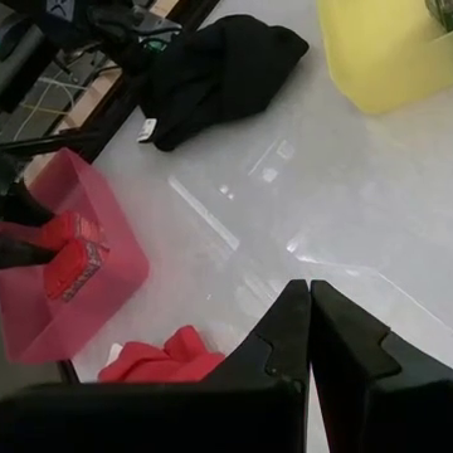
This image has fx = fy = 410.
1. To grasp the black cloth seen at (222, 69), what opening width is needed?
The true width of the black cloth seen at (222, 69) is 11.9 centimetres.
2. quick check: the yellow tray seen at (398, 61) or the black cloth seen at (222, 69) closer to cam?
Measured from the camera, the closer of the yellow tray seen at (398, 61) and the black cloth seen at (222, 69) is the yellow tray.
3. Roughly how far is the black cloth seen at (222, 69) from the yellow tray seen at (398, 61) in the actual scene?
The distance of the black cloth seen at (222, 69) from the yellow tray seen at (398, 61) is about 21.7 centimetres.
